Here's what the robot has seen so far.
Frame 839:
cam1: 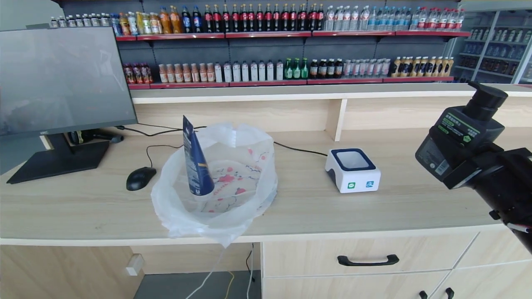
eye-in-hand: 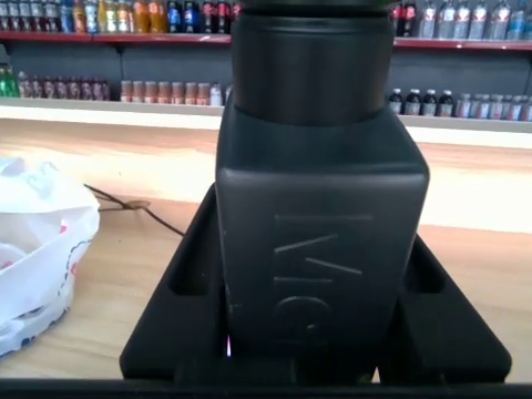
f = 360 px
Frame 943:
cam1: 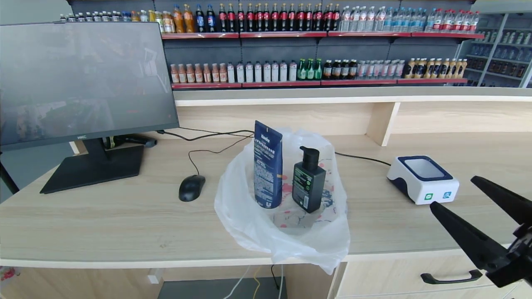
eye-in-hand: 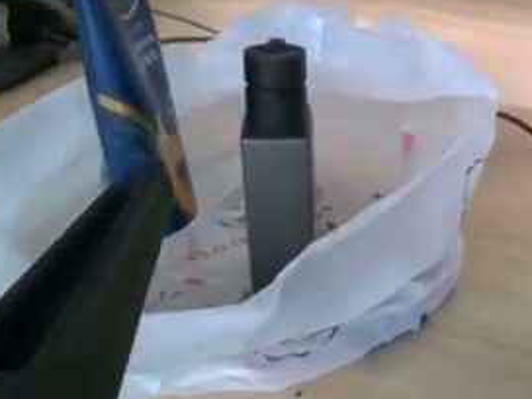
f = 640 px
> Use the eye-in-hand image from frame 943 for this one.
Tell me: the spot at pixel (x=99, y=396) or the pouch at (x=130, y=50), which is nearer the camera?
The spot at pixel (x=99, y=396)
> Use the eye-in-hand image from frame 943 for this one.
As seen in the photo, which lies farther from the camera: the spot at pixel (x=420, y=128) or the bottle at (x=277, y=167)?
The spot at pixel (x=420, y=128)
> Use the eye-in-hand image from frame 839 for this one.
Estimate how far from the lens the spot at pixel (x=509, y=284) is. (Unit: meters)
0.388m
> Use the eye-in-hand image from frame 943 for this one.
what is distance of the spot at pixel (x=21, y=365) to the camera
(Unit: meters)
0.086m
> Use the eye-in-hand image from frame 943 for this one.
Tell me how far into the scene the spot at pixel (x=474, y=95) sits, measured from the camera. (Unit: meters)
0.340m
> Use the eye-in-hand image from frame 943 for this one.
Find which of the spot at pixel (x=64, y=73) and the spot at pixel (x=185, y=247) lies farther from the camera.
The spot at pixel (x=64, y=73)
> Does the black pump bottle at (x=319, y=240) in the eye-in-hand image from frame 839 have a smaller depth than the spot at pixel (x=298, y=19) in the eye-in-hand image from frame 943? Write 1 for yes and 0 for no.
1
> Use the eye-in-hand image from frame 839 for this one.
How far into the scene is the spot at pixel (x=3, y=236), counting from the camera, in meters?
0.395m
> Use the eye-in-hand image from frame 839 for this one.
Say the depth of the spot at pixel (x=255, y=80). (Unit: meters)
0.067m
